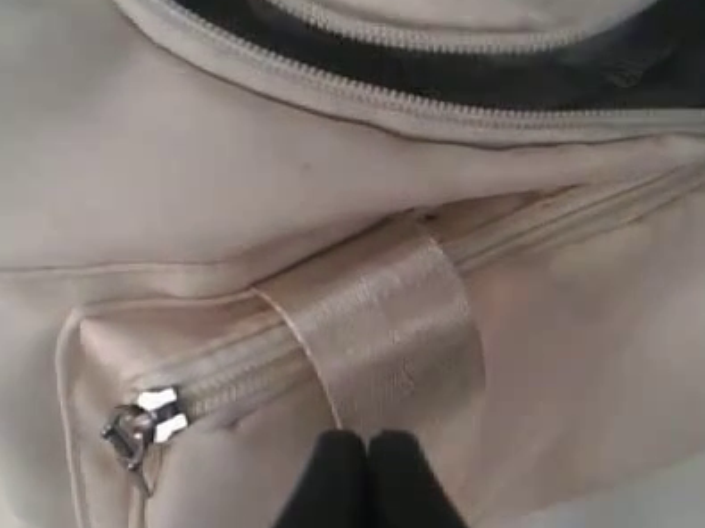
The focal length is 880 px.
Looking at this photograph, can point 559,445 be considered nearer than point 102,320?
No

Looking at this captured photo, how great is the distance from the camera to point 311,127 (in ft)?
0.520

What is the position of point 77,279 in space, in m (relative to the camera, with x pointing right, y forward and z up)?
(-0.047, 0.151, -0.003)

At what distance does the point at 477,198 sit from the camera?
18.8cm

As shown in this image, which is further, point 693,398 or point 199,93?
point 693,398

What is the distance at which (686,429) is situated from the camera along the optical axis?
27.8cm

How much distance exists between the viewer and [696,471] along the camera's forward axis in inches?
12.34

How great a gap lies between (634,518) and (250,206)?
215 millimetres

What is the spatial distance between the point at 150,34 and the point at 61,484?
94 mm

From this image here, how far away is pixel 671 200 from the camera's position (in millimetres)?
221

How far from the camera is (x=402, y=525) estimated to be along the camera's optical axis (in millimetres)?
90

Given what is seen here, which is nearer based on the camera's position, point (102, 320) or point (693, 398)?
point (102, 320)

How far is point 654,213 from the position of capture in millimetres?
218

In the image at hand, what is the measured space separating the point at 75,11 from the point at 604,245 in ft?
0.423

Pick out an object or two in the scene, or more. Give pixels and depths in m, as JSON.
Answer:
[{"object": "glossy strap", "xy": [375, 329], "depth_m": 0.163}]

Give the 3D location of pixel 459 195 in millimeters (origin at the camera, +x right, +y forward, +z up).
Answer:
(21, 170, 13)

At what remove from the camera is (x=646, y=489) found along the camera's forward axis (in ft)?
1.017
